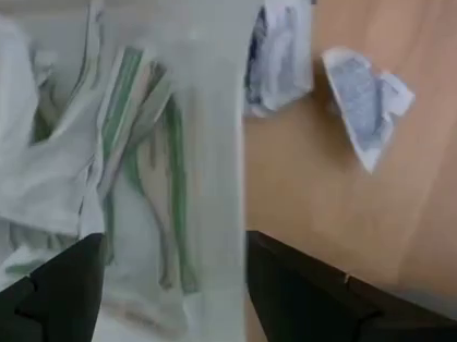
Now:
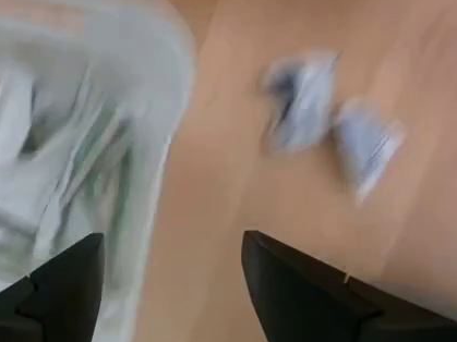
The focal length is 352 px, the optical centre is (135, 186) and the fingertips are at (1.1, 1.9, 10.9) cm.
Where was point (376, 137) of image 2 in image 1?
[380, 92]
